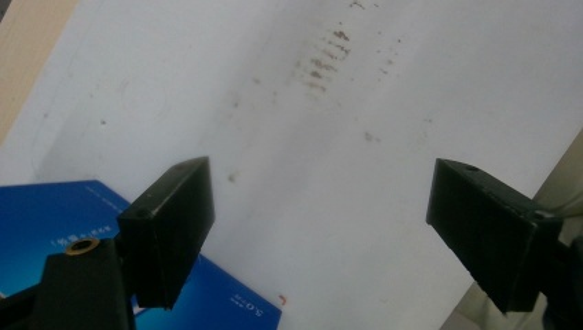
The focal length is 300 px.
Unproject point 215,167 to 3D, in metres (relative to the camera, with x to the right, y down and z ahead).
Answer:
(-0.080, 0.002, 0.310)

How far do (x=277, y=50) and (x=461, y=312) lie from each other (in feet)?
1.095

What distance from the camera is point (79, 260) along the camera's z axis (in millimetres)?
61

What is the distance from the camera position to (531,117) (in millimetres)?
279

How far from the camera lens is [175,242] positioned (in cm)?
7.7

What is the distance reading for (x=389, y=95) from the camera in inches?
11.45

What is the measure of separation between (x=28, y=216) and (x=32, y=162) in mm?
158

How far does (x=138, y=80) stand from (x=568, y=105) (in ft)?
1.393

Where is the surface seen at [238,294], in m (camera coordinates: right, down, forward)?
(-0.051, 0.125, 0.286)

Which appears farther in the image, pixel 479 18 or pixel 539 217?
pixel 479 18

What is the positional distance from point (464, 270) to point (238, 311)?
8.62 inches

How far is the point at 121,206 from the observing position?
0.989 feet

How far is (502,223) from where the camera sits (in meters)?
0.071

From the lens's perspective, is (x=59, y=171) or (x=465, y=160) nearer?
(x=465, y=160)

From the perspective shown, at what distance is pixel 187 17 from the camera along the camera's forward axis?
309 millimetres

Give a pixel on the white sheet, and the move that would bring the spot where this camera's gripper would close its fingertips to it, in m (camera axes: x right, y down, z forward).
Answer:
(330, 179), offset (0.029, 0.007, 0.185)

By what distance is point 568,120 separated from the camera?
0.276 m

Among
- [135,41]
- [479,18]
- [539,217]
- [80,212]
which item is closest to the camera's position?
[539,217]
